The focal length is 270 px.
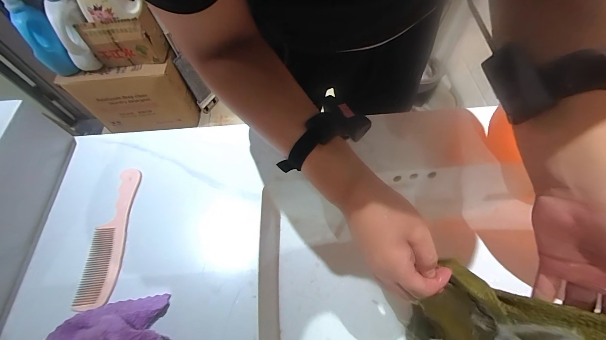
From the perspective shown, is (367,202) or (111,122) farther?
(111,122)

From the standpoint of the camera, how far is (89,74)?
1.216 m

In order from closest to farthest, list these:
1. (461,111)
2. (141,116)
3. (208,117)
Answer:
(461,111), (141,116), (208,117)

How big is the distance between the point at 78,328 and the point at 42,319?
0.324 feet

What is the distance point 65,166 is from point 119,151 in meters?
0.099

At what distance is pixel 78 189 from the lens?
442mm

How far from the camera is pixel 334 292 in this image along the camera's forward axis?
0.469 meters

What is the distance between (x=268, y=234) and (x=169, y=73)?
42.90 inches

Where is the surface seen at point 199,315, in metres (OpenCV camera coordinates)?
(-0.137, 0.194, 0.355)

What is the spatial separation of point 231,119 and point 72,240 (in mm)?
1132

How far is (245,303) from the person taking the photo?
0.358 m

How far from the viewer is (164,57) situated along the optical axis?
47.40 inches

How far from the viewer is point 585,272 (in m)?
0.247

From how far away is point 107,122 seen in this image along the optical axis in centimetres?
126.5

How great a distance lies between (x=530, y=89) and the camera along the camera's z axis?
0.223 m

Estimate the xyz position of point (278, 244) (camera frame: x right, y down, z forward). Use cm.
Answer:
(-4.2, 13.0, 46.3)

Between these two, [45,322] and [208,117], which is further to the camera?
[208,117]

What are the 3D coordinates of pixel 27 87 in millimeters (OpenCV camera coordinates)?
(-1468, -441, 1420)

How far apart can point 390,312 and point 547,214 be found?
0.320 meters

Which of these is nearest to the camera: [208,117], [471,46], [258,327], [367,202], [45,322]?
[367,202]

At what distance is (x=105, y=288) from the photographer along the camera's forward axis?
36.8 centimetres

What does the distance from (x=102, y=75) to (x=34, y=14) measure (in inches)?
11.10
